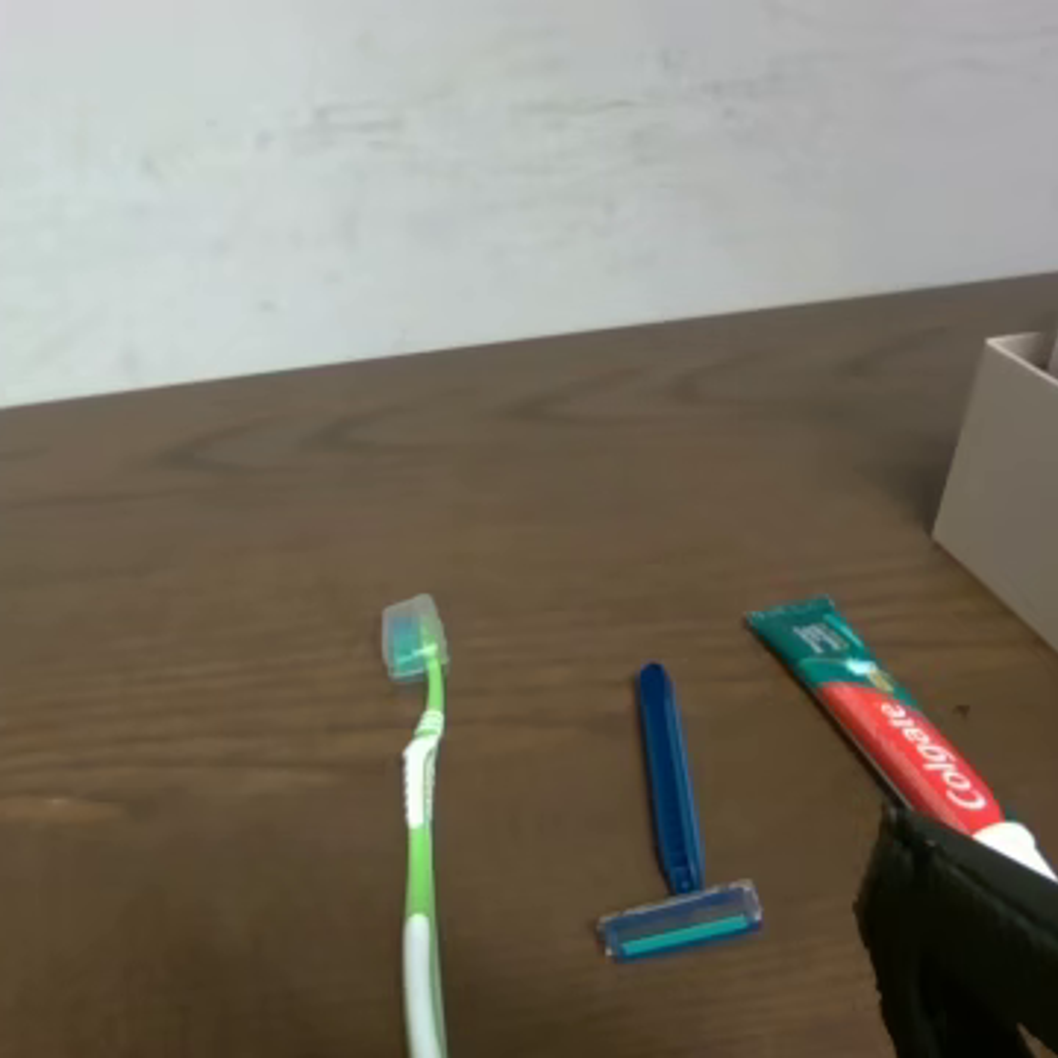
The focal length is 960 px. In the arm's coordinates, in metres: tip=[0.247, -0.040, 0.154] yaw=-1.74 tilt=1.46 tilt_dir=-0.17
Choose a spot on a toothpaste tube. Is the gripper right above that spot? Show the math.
Toothpaste tube: pixel (803, 630)
Going straight down, the gripper lands: below the picture
Error right in the picture ≈ 0.147 m
Error up in the picture ≈ 0.215 m
Picture right, in the arm's axes = (cos(yaw), sin(yaw)) = (cos(-1.74), sin(-1.74)) = (-0.168, -0.986)
Picture up, in the arm's axes = (-sin(yaw), cos(yaw)) = (0.986, -0.168)
Move = error right × picture right + error up × picture up = 0.147 × (-0.168, -0.986) + 0.215 × (0.986, -0.168) = (0.187, -0.181) m
Target = tip + move = (0.247, -0.040) + (0.187, -0.181) = (0.434, -0.221) m
Length of the move = √(0.187² + (-0.181)²) = 0.260 m
Lined up (within 0.02 m)? 0.260 ≥ 0.02, so no
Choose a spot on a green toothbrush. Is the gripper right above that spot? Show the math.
Green toothbrush: pixel (412, 621)
Going straight down, the gripper lands: below the picture
Error right in the picture ≈ 0.003 m
Error up in the picture ≈ 0.234 m
Picture right, in the arm's axes = (cos(yaw), sin(yaw)) = (cos(-1.74), sin(-1.74)) = (-0.168, -0.986)
Picture up, in the arm's axes = (-sin(yaw), cos(yaw)) = (0.986, -0.168)
Move = error right × picture right + error up × picture up = 0.003 × (-0.168, -0.986) + 0.234 × (0.986, -0.168) = (0.230, -0.042) m
Target = tip + move = (0.247, -0.040) + (0.230, -0.042) = (0.477, -0.082) m
Length of the move = √(0.230² + (-0.042)²) = 0.234 m
Lined up (within 0.02 m)? 0.234 ≥ 0.02, so no
